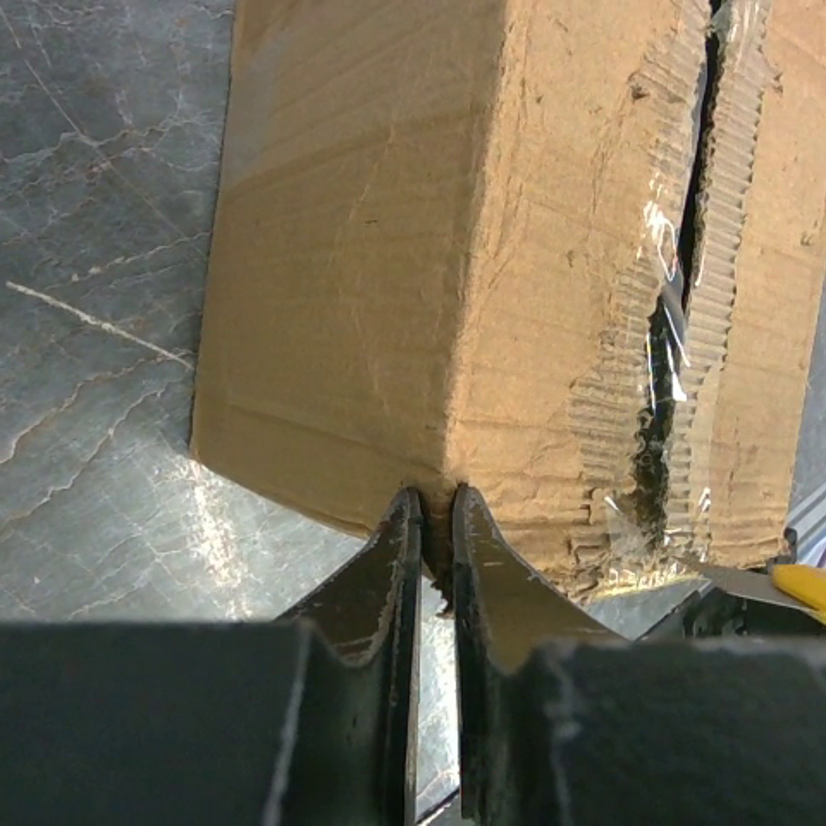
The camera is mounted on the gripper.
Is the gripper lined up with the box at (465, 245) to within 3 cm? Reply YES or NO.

NO.

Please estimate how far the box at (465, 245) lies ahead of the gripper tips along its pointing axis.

3.1 cm.

